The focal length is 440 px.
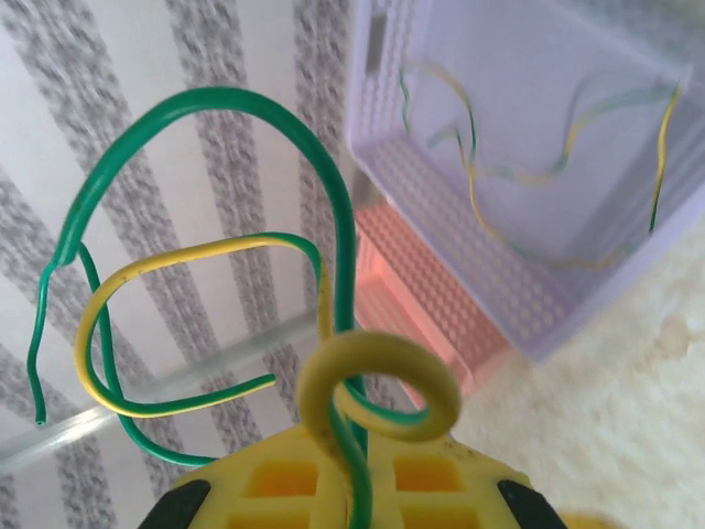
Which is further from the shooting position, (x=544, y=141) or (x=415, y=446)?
(x=544, y=141)

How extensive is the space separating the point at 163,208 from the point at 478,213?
407mm

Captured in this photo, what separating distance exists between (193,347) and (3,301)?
34.7cm

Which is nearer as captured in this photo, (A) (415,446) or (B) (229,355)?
(A) (415,446)

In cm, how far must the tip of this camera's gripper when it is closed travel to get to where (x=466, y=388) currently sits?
44.4

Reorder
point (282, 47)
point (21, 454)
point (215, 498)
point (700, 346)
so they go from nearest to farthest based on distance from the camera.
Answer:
point (215, 498)
point (700, 346)
point (282, 47)
point (21, 454)

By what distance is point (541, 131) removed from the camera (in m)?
0.38

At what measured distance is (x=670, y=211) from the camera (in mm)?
308

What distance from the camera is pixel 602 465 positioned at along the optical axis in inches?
18.65

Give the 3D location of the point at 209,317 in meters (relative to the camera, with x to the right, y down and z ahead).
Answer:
(-0.268, 0.091, 0.812)

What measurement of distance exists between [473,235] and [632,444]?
0.854 ft

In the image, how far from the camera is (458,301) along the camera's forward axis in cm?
53.9

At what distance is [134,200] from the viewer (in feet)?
1.80

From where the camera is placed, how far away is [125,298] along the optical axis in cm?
66.2

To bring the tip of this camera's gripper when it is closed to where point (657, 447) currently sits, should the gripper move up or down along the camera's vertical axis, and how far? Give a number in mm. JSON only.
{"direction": "down", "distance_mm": 131}

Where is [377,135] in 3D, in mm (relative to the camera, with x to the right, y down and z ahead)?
(30, -166, 536)

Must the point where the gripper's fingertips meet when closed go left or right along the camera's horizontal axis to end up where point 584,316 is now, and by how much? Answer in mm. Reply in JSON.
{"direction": "right", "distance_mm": 167}

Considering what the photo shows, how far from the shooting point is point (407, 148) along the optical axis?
53.5 cm

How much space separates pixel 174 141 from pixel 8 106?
159mm

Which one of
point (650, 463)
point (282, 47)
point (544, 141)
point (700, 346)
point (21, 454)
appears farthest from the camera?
point (21, 454)

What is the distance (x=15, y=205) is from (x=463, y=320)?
526mm

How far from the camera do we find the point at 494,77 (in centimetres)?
39.9

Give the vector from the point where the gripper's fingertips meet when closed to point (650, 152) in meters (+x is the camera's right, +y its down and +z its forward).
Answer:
(0.211, -0.118, 0.212)

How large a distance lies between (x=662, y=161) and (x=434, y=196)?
0.23 meters

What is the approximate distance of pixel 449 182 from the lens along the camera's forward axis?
1.659ft

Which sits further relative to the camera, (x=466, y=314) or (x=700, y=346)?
(x=466, y=314)

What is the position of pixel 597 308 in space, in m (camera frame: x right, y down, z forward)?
(0.170, 0.027, 0.299)
